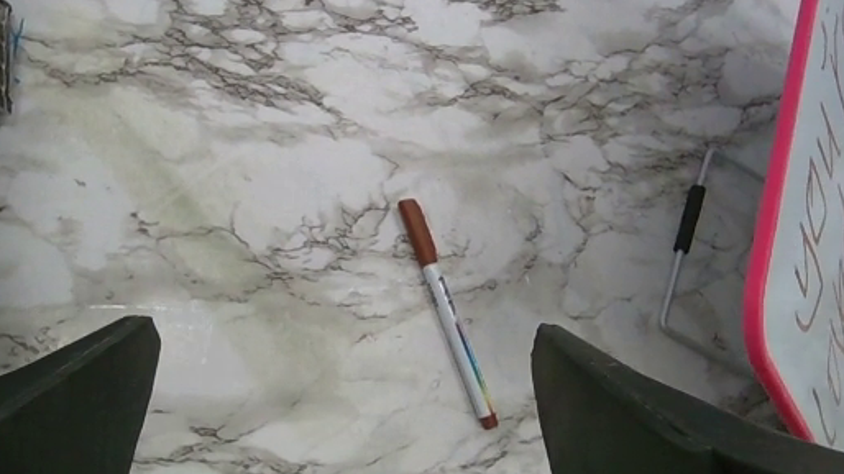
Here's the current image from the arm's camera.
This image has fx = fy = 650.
**Question:** Please say distance from gripper finger tip until the whiteboard near column 813, row 302.
**Answer:** Estimated at 10.2 in.

